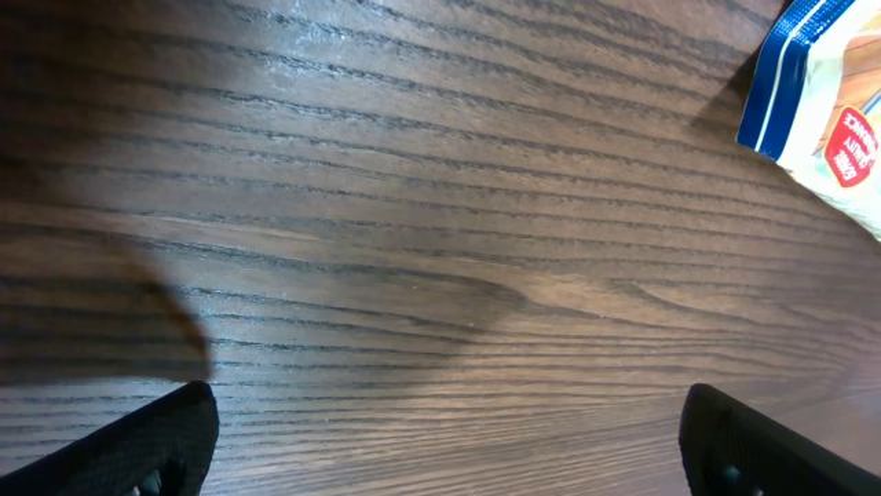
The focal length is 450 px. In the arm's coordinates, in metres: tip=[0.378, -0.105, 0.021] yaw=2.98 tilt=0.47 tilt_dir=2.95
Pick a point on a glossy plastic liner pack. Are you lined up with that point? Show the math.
Glossy plastic liner pack: at (828, 47)
Going straight down, the gripper lands at: (390, 332)
Offset right in the picture ≈ 0.136 m
Offset up in the picture ≈ 0.069 m
Picture right, in the arm's axes = (cos(yaw), sin(yaw)) = (cos(2.98), sin(2.98)) = (-0.987, 0.161)
Picture up, in the arm's axes = (-sin(yaw), cos(yaw)) = (-0.161, -0.987)
Move = offset right × picture right + offset up × picture up = 0.136 × (-0.987, 0.161) + 0.069 × (-0.161, -0.987) = (-0.145, -0.046) m
Goal = tip + move = (0.378, -0.105) + (-0.145, -0.046) = (0.233, -0.151) m
Distance to move = √((-0.145)² + (-0.046)²) = 0.152 m
Lined up (within 0.02 m)? 0.152 ≥ 0.02, so no
